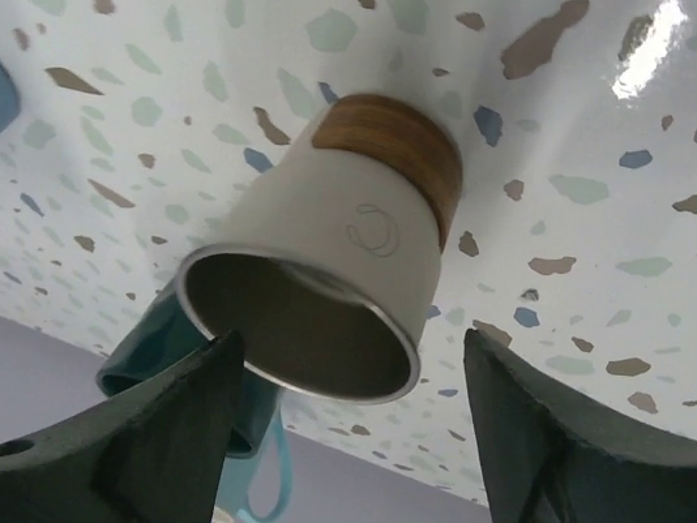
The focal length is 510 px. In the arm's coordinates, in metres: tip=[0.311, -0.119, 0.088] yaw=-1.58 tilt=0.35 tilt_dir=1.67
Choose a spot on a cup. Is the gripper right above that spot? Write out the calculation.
Cup: pixel (320, 266)
Going straight down, the gripper lands at: (430, 164)
Gap right in the image ~ -0.006 m
Gap up in the image ~ 0.033 m (as if seen from straight overhead; perspective puts the point's pixel below the landing spot)
Image right, in the arm's axes = (cos(yaw), sin(yaw)) = (cos(-1.58), sin(-1.58)) = (-0.009, -1.000)
Image up, in the arm's axes = (-sin(yaw), cos(yaw)) = (1.000, -0.009)
Move = gap right * image right + gap up * image up = -0.006 * (-0.009, -1.000) + 0.033 * (1.000, -0.009) = (0.033, 0.006) m
New position = tip + move = (0.311, -0.119) + (0.033, 0.006) = (0.344, -0.113) m
Distance to move = sqrt(0.033**2 + 0.006**2) = 0.034 m
Lined up (within 0.02 m)? 0.034 >= 0.02, so no
